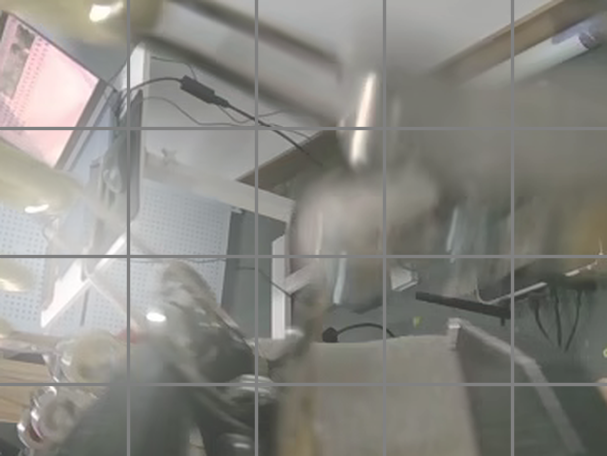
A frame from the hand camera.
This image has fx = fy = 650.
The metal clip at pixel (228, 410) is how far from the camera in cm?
It's about 9.0 centimetres away.

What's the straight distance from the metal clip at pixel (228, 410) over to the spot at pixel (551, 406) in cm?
4.2 centimetres or so.

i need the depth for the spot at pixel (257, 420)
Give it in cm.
Roughly 9.1 centimetres from the viewpoint.

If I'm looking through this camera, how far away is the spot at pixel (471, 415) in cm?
9.6 centimetres from the camera.

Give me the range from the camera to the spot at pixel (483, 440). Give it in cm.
That's 9.1 centimetres.

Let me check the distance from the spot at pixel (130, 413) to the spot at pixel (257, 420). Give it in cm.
Estimated: 2.2 centimetres.

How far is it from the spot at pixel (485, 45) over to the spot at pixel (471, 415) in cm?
I'd say 119.1 centimetres.

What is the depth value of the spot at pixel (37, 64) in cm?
It's 122.2 centimetres away.

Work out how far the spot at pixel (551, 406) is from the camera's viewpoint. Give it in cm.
I'd estimate 7.4 centimetres.

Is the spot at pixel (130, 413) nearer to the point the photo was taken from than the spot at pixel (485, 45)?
yep

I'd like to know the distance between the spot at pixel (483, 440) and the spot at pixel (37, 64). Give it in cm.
I'd say 129.4 centimetres.

